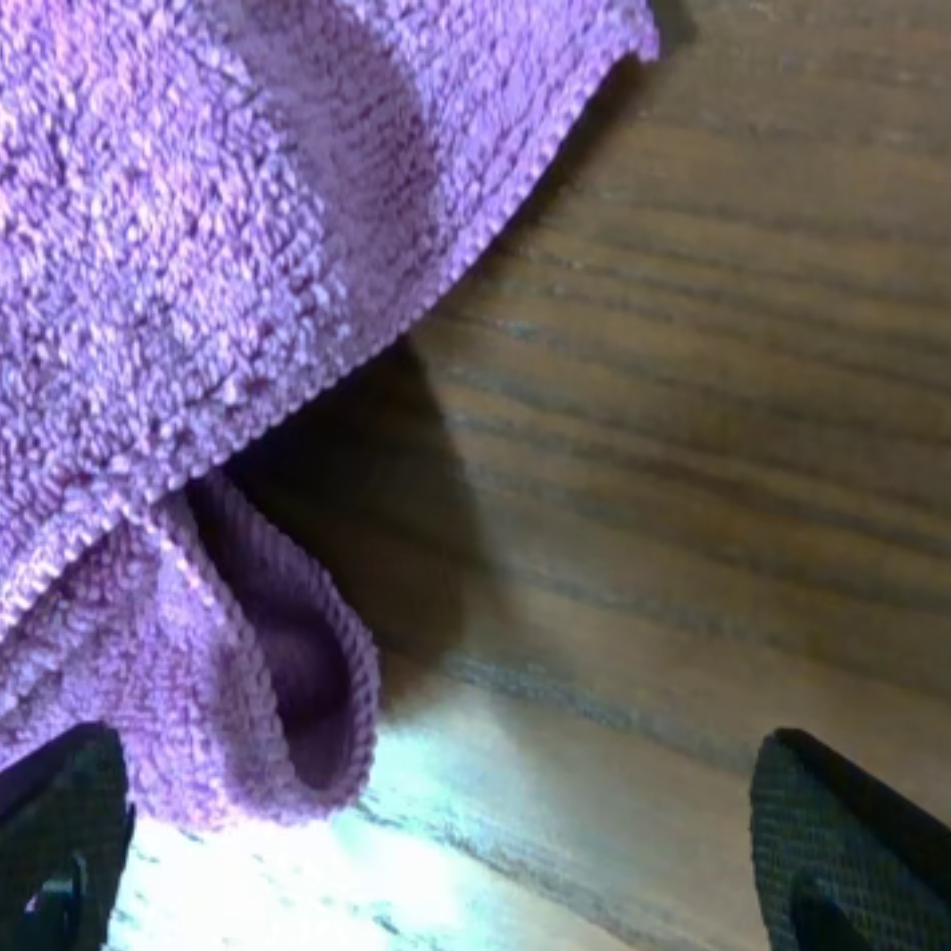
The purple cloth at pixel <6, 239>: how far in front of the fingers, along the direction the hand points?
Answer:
about 3 centimeters
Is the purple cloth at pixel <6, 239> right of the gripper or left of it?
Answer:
left
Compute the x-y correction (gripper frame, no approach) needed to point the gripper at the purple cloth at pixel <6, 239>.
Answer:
5 centimeters left; 5 centimeters up
